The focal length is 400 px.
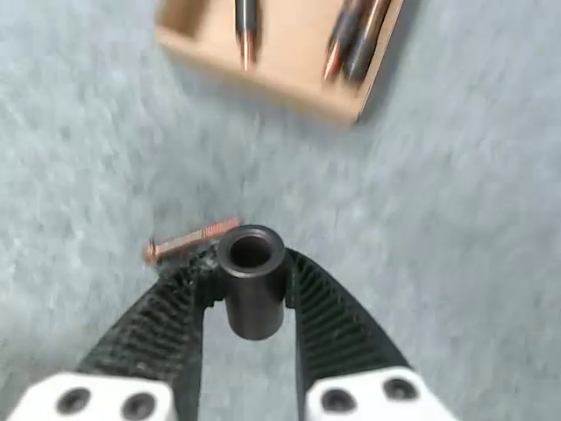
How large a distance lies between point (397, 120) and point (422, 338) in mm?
169

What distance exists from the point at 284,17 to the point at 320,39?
3.4 centimetres

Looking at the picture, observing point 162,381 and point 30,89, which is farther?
point 30,89

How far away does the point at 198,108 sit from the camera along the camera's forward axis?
0.316 m

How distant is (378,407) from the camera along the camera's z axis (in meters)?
0.072

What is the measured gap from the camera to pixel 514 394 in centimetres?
29.9

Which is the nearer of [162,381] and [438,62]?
[162,381]

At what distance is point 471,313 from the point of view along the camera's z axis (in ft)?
0.998

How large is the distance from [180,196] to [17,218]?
0.410 ft

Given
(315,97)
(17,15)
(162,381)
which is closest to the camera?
(162,381)

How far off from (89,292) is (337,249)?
190 mm

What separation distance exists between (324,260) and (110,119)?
20.1 cm

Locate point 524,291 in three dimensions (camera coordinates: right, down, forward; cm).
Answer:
(19.1, 6.8, 30.7)

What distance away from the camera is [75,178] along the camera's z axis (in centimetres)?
30.9

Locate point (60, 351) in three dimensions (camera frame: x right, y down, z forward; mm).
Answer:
(-160, 109, 295)

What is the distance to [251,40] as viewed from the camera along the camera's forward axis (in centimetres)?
31.0

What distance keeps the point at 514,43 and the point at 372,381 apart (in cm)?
34.6

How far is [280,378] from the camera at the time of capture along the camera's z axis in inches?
11.62

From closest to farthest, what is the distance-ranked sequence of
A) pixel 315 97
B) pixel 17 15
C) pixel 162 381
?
pixel 162 381
pixel 315 97
pixel 17 15

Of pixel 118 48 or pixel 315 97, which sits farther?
pixel 118 48

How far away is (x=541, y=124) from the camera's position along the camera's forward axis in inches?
12.60

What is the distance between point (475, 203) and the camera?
313 millimetres

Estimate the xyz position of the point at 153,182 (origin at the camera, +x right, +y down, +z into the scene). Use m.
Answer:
(-0.095, -0.016, 0.309)
